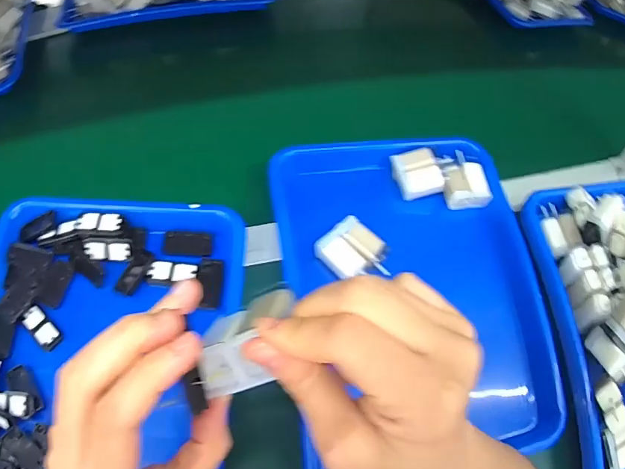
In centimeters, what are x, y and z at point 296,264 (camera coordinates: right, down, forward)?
(-1.4, 2.6, 40.5)

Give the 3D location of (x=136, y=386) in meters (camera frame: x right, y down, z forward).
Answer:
(-0.054, 0.049, 0.133)

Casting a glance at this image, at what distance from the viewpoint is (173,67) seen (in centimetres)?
64.1

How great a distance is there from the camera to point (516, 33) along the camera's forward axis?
2.439 feet

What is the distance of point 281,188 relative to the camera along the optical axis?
434mm

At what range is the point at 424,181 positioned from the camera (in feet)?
1.503

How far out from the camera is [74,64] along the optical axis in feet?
1.924

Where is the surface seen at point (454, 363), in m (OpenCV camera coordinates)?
(0.049, 0.042, 0.143)

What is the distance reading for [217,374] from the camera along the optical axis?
0.193 metres

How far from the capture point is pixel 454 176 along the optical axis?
1.523ft

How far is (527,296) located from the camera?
1.355ft

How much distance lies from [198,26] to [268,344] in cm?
63.8

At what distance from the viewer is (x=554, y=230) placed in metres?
0.439
